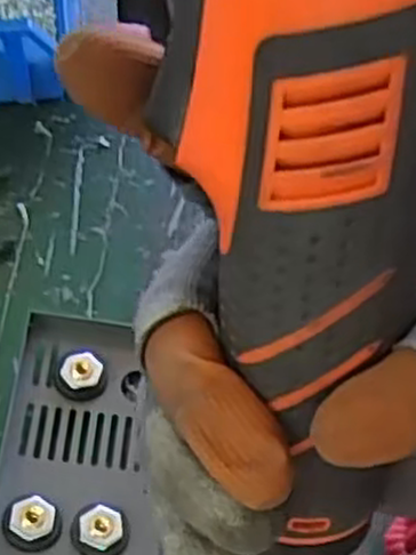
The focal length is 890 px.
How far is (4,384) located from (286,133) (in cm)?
40.3

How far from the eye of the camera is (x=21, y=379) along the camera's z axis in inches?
20.07

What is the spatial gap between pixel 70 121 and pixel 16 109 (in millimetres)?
39

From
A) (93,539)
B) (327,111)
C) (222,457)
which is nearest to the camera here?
(327,111)

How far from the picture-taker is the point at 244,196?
161 mm

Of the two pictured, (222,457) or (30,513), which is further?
(30,513)

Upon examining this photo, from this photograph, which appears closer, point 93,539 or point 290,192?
point 290,192

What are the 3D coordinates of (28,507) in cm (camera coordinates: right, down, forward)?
(-9.4, 12.0, 45.1)

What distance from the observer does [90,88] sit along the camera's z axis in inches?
6.61

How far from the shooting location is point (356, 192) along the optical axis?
0.150 m

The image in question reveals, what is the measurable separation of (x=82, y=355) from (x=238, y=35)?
378 mm

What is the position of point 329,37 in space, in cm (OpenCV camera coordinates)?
(1.8, -3.5, 13.9)

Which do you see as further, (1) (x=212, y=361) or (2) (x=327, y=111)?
(1) (x=212, y=361)

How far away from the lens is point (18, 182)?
60.7 centimetres

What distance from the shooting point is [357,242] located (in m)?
0.154

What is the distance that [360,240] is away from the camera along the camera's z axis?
0.154m

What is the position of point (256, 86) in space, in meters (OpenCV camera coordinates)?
(0.008, -0.030, 0.150)

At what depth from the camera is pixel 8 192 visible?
23.64 inches

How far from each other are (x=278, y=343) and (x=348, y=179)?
0.035m

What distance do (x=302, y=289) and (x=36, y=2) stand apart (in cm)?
53.6

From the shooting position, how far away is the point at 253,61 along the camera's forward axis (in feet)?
0.487

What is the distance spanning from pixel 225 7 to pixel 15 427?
15.10 inches

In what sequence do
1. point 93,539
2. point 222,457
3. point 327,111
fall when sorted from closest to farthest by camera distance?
point 327,111, point 222,457, point 93,539
